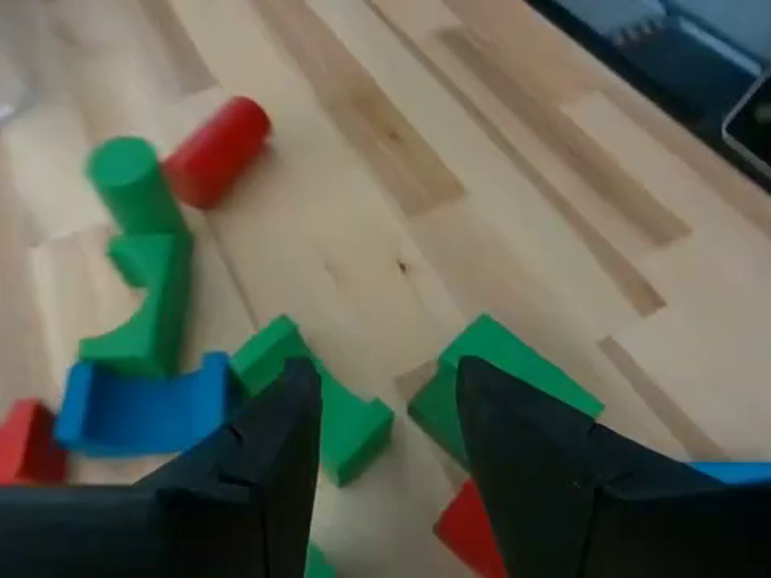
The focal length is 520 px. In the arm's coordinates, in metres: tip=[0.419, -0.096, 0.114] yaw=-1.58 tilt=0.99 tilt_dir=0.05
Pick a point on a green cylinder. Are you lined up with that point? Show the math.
Green cylinder: pixel (122, 169)
Going straight down, the gripper lands at: (393, 513)
Error right in the picture ≈ -0.102 m
Error up in the picture ≈ 0.117 m
Picture right, in the arm's axes = (cos(yaw), sin(yaw)) = (cos(-1.58), sin(-1.58)) = (-0.009, -1.000)
Picture up, in the arm's axes = (-sin(yaw), cos(yaw)) = (1.000, -0.009)
Move = error right × picture right + error up × picture up = -0.102 × (-0.009, -1.000) + 0.117 × (1.000, -0.009) = (0.118, 0.101) m
Target = tip + move = (0.419, -0.096) + (0.118, 0.101) = (0.537, 0.005) m
Length of the move = √(0.118² + 0.101²) = 0.155 m
Lined up (within 0.02 m)? 0.155 ≥ 0.02, so no
